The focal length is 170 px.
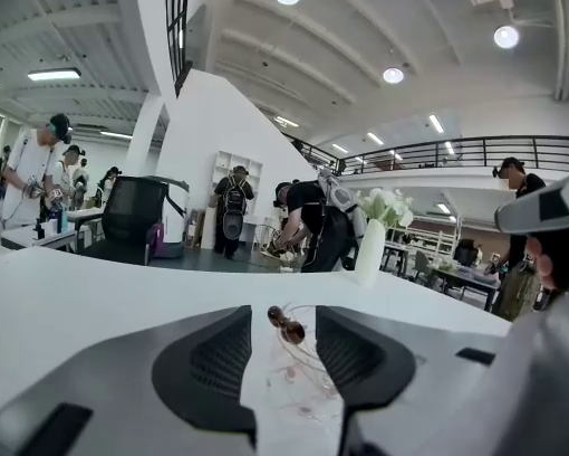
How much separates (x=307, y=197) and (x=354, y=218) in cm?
39.8

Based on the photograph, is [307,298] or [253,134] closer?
[307,298]

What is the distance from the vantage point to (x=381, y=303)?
407 mm

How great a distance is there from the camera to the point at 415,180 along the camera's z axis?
13.079 feet

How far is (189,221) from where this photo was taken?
112.56 inches

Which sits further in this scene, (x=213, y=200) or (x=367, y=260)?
(x=213, y=200)

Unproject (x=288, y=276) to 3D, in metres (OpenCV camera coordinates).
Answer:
(0.012, 0.147, 0.499)

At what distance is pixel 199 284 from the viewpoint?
35.0 centimetres

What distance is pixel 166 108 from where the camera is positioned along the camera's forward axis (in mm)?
2359

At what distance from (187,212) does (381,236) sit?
3575mm

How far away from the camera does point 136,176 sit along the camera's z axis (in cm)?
205.0

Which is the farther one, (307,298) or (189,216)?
(189,216)

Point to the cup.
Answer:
[315, 368]

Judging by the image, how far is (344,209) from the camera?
115.7cm

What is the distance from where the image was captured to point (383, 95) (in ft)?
16.245

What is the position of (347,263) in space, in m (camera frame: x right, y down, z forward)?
(0.949, 0.535, 2.435)

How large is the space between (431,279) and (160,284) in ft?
6.155

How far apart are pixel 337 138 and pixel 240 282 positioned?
9.081 meters
